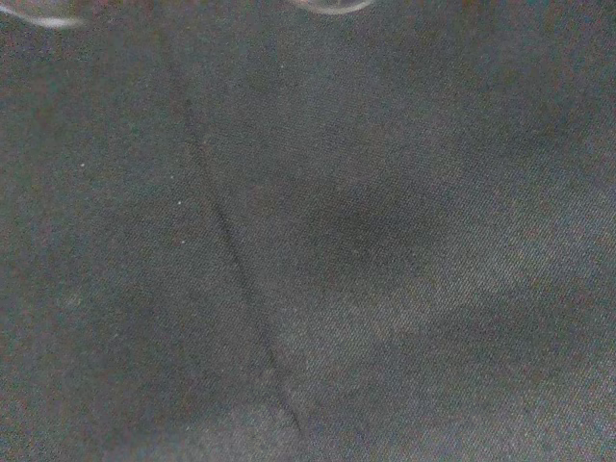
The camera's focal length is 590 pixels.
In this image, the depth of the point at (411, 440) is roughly 172 millimeters.
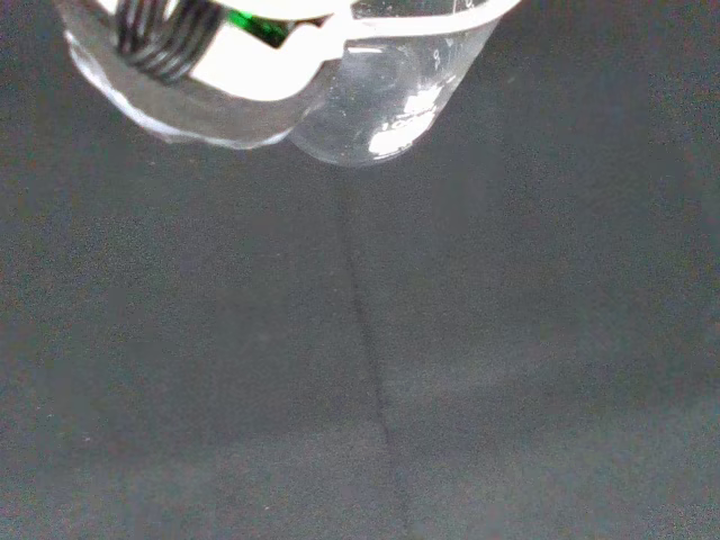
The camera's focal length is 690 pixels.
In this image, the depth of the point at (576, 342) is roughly 371 millimeters.
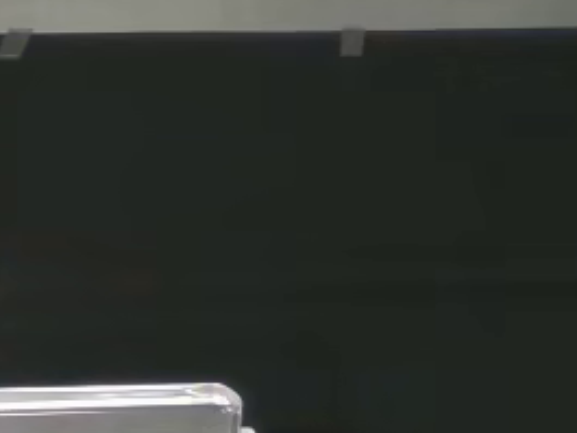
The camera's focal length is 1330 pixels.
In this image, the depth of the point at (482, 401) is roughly 717 millimeters.
